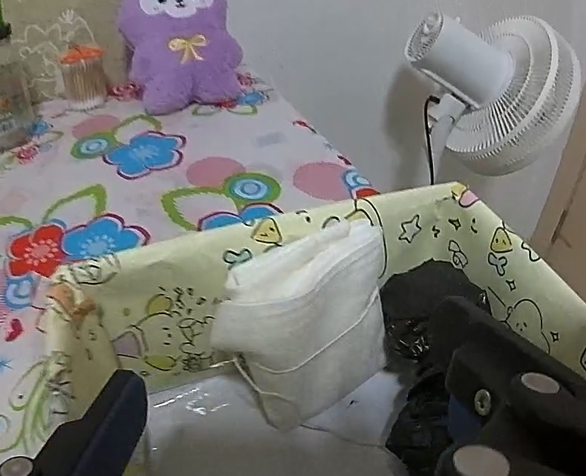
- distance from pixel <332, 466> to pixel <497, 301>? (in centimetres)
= 11.0
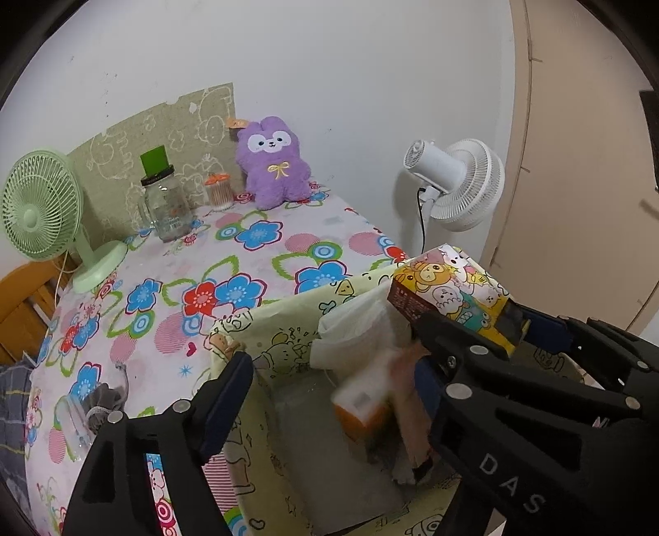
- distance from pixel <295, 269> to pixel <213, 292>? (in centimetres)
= 11.5
